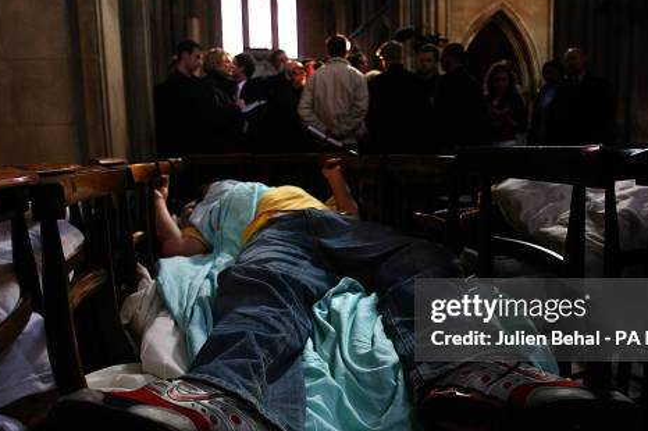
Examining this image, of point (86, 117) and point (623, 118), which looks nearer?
point (86, 117)

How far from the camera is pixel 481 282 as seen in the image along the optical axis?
1.78 metres

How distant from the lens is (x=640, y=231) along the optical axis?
1986 mm

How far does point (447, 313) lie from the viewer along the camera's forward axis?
5.01ft

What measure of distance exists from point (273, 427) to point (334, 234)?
122cm

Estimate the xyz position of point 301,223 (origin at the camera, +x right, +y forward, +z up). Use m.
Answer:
(-0.10, 2.28, -0.03)

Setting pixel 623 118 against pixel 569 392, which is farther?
pixel 623 118

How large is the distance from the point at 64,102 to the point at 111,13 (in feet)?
2.54

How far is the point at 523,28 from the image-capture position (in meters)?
14.3

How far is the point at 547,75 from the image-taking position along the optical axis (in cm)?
509

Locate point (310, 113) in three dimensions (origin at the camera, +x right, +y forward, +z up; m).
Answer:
(-0.10, 4.08, 0.77)

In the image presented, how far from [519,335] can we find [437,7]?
436 inches

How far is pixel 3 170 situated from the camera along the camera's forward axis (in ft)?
3.19

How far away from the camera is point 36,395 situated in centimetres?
108

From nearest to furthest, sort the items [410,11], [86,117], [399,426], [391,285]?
[399,426]
[391,285]
[86,117]
[410,11]

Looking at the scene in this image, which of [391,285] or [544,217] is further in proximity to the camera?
[544,217]

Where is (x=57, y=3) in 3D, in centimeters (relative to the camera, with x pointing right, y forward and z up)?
(-163, 336, 130)

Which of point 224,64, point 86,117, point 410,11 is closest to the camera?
point 86,117

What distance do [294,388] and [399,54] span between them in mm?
3198

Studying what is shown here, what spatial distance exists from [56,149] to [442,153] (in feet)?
8.40

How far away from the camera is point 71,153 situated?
138 inches

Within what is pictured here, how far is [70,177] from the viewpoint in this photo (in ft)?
4.10

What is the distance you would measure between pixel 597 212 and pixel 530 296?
58 cm
